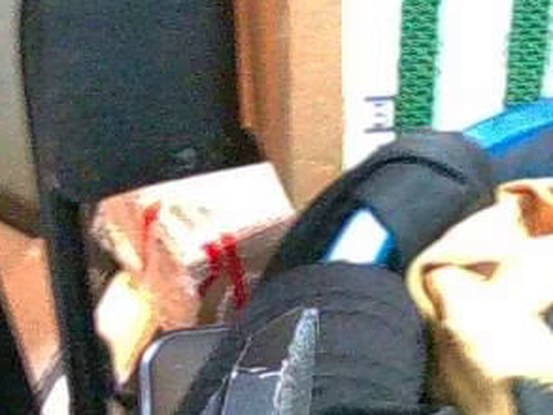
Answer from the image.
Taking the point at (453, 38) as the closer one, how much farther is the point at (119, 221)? Approximately 0.641 m.
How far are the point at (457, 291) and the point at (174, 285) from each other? Approximately 0.679 m.
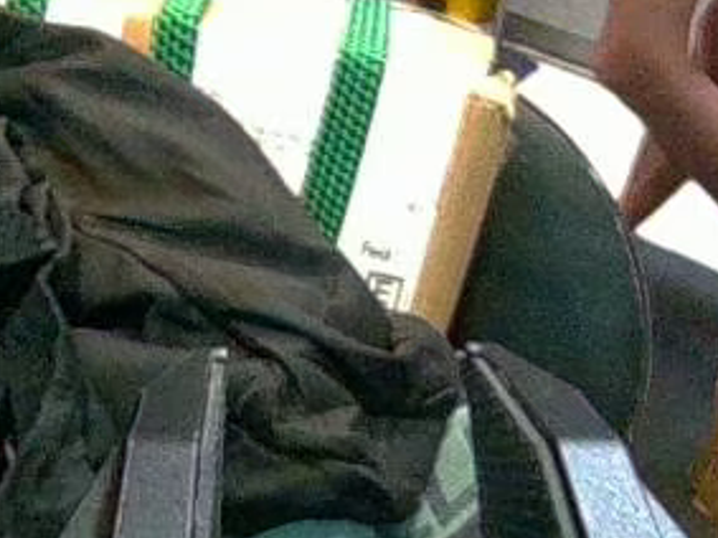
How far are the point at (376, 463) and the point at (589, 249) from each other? Approximately 0.208 m.
